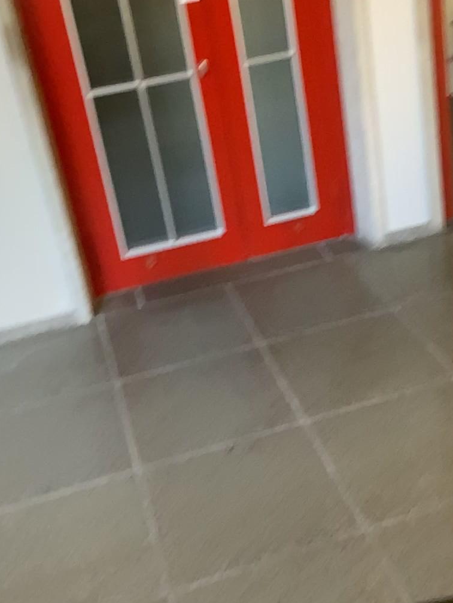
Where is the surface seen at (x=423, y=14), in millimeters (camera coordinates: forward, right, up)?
(4674, 981, 1435)

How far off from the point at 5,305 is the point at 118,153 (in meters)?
0.94

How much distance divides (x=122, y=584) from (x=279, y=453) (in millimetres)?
784

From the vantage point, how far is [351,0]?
4.59 m

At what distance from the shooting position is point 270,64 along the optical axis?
15.9ft

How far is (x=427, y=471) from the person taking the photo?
338 centimetres

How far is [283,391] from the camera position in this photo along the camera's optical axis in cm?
402

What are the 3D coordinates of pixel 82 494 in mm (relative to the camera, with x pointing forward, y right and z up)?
(3620, -532, -713)

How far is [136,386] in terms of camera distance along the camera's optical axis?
4.25 meters

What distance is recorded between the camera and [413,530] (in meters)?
3.13

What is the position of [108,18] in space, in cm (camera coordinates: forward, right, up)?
(457, -56, 135)

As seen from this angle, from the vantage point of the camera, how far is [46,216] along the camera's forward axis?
4689 millimetres

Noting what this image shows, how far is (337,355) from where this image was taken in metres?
4.20

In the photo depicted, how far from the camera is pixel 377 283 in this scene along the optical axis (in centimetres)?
477
